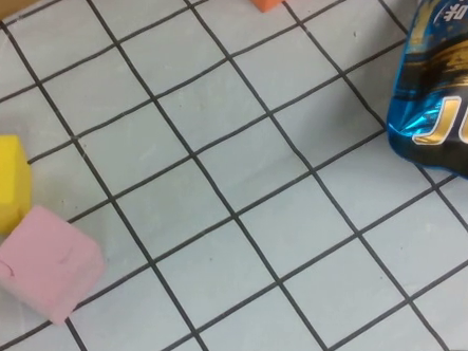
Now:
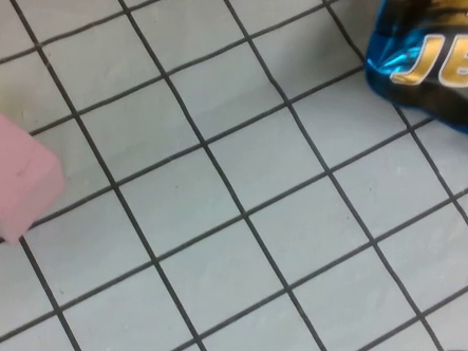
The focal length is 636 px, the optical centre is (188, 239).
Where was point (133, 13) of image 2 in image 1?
[160, 100]
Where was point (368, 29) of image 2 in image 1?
[385, 95]
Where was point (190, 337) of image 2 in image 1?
out of view
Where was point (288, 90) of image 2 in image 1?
[312, 158]
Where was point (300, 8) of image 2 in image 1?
[317, 81]
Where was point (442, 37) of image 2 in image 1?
[458, 98]
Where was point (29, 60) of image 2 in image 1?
[66, 153]
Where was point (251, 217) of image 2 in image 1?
[286, 283]
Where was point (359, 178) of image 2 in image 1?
[389, 237]
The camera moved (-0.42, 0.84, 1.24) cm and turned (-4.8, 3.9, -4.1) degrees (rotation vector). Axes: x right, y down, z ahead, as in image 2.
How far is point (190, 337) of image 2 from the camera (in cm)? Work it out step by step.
Match in image 1: out of view, so can't triangulate
Depth ≈ 28.2 cm
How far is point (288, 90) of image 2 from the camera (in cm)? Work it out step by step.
Match in image 1: (312, 158)
Lens distortion: small
Without the rotation = (312, 158) rotated by (4.8, -3.9, 4.1) degrees = (276, 112)
Parallax in y = 112 - 90 = 22 px
Pixels from centre = 112 - 239 = -127 px
Depth = (focal length × move down - pixels from centre × move ahead) / parallax = (636 × 0.84 - (-127) × 1.24) / 22 = (534.24 - (-157.48)) / 22 = 691.72 / 22 = 31.4 cm
